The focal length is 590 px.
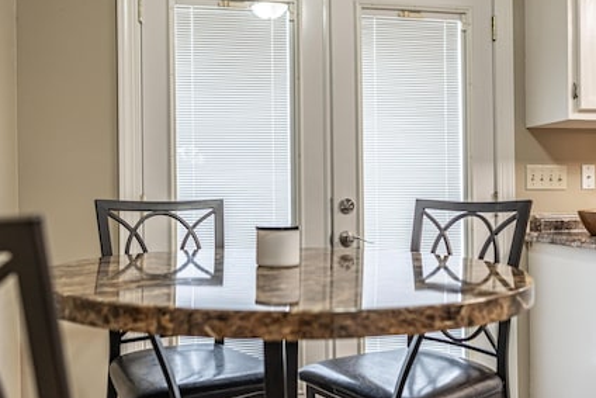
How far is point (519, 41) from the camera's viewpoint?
262cm

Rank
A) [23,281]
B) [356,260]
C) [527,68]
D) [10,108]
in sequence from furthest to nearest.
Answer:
[527,68] > [10,108] > [356,260] > [23,281]

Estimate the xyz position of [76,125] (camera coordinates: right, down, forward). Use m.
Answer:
(-0.85, -0.28, 2.26)

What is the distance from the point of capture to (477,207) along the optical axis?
6.18 feet

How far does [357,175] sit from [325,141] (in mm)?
196

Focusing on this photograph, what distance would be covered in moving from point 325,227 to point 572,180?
1.17 meters

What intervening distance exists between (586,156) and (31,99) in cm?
236

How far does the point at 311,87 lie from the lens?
243cm

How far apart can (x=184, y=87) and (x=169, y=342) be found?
3.29ft

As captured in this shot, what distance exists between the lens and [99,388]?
2.27 meters

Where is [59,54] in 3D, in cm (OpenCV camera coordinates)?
(-90, -55, 223)

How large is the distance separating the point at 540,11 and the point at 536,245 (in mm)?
1004

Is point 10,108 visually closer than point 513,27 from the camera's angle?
Yes

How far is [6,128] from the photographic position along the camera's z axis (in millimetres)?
2090

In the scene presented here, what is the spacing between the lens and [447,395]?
1.51 meters

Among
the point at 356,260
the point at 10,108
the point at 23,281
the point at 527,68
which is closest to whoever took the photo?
the point at 23,281

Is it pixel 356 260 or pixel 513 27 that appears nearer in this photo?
pixel 356 260

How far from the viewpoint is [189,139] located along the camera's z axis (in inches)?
92.4

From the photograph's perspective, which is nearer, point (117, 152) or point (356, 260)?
point (356, 260)

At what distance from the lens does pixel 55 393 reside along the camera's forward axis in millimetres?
573

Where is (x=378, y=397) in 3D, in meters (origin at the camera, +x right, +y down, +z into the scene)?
(0.21, 0.51, 1.52)

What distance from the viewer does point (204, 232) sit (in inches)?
91.9

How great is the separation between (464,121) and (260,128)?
2.94ft
